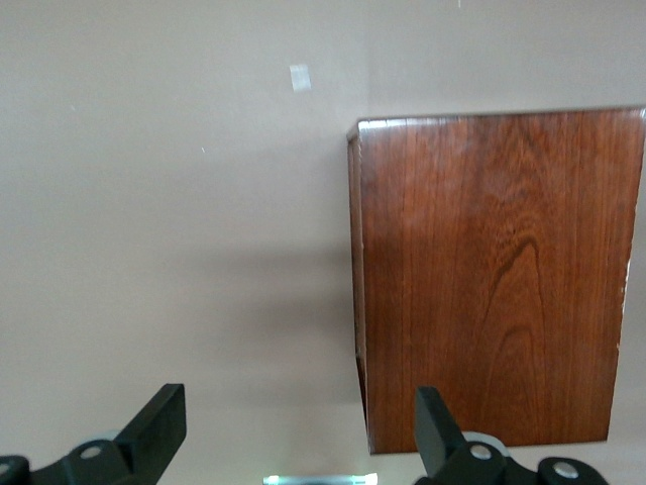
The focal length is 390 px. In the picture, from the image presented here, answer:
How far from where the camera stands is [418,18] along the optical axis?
1.679 feet

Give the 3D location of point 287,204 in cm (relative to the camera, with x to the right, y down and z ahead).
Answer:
(-5.6, -6.1, 56.4)

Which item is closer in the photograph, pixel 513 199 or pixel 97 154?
pixel 513 199

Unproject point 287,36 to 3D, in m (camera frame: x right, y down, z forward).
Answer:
(-0.052, -0.278, 0.515)

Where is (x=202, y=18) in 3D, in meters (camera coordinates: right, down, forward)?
(-0.162, -0.299, 0.508)

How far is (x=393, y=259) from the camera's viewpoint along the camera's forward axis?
36.7cm

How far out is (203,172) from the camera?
552mm

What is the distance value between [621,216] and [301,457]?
57.9cm

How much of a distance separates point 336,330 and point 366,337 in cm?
22.7

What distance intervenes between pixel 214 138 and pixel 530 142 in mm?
394

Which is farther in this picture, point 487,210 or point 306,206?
point 306,206

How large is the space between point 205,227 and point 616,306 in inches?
19.92

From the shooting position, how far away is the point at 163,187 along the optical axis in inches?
21.91

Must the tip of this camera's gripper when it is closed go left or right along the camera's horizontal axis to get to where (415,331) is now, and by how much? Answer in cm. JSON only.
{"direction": "right", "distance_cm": 9.8}

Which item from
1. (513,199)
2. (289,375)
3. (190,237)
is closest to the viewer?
(513,199)

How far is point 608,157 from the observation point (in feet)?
1.148

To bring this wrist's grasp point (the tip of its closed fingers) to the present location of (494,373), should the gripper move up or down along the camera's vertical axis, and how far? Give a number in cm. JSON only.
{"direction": "down", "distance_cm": 6.6}

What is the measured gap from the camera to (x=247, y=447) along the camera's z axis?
652mm

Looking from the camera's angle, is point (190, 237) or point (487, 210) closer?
point (487, 210)

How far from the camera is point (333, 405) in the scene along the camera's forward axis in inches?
25.05

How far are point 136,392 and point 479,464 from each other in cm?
65.7

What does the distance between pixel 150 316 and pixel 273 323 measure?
0.188m

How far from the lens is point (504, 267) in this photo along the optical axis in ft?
1.216

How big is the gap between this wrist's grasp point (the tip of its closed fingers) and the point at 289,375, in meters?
0.483

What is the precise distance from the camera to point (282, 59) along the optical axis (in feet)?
1.708

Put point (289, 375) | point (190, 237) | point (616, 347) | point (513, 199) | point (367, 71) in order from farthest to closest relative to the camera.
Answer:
point (289, 375) > point (190, 237) > point (367, 71) > point (616, 347) > point (513, 199)

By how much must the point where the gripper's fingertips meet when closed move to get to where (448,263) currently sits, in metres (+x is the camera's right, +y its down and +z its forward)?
(0.126, -0.047, 0.204)
